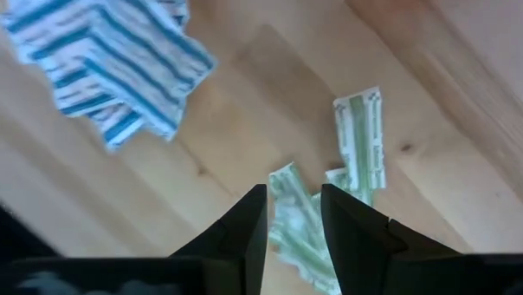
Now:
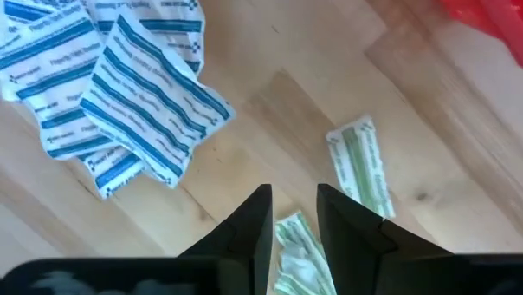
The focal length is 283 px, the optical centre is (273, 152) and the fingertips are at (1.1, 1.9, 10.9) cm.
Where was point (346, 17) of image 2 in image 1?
out of view
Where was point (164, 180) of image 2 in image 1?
[162, 134]
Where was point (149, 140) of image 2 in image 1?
[146, 96]
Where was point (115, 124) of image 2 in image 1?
[116, 81]
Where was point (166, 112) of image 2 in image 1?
[158, 66]
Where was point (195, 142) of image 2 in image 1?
[185, 94]
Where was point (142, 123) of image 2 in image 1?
[138, 79]
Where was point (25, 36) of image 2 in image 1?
[33, 0]
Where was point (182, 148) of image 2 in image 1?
[175, 101]
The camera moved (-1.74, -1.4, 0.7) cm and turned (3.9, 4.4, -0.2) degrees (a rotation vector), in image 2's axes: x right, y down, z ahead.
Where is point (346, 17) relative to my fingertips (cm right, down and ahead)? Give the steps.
In image 1: out of view, so can't triangulate
Estimated depth ≈ 11.8 cm
Right of the camera = (x − centre x) × depth ÷ focal length = (346 − 273) × 11.8 ÷ 283 = 3.0 cm
Down from the camera = (y − centre y) × depth ÷ focal length = (17 − 152) × 11.8 ÷ 283 = -5.6 cm
Offset = (right, down, depth) − fingertips = (3.0, -5.6, 11.8) − (1.1, 1.9, 10.9) = (1.9, -7.5, 0.9) cm
Would closing now pinch that exact spot? no
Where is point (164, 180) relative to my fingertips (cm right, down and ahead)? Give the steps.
In image 1: (162, 134)
Lens distortion: small
With the camera's turn undone = (162, 134) rotated by (-3.9, -4.4, 0.2) degrees = (136, 153)
Parallax in x = 136 − 164 = -28 px
Pixels from centre = 136 − 273 = -137 px
Depth = (focal length × move right − pixels from centre × move ahead) ÷ parallax = (283 × (-1.74) − (-137) × 0.7) ÷ (-28) = (-492.42 − (-95.9)) ÷ (-28) = -396.52 ÷ (-28) = 14.2 cm
Right of the camera = (x − centre x) × depth ÷ focal length = (164 − 273) × 14.2 ÷ 283 = -5.5 cm
Down from the camera = (y − centre y) × depth ÷ focal length = (180 − 152) × 14.2 ÷ 283 = 1.4 cm
Offset = (right, down, depth) − fingertips = (-5.5, 1.4, 14.2) − (1.1, 1.9, 10.9) = (-6.6, -0.5, 3.3) cm
Would closing now pinch that exact spot? no
